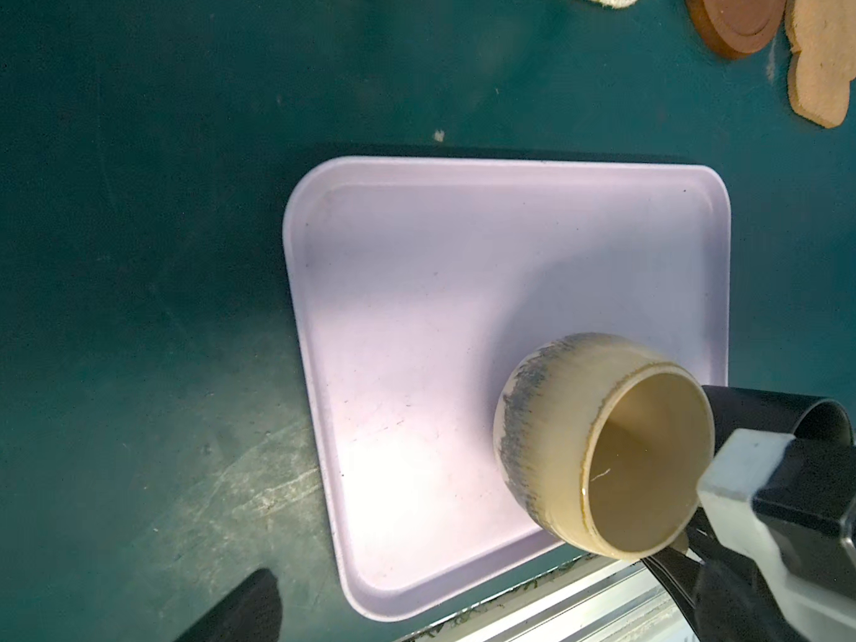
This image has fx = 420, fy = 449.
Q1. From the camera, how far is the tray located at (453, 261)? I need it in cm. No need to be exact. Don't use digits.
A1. twenty-two centimetres

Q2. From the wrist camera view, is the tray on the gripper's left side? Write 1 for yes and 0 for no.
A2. 1

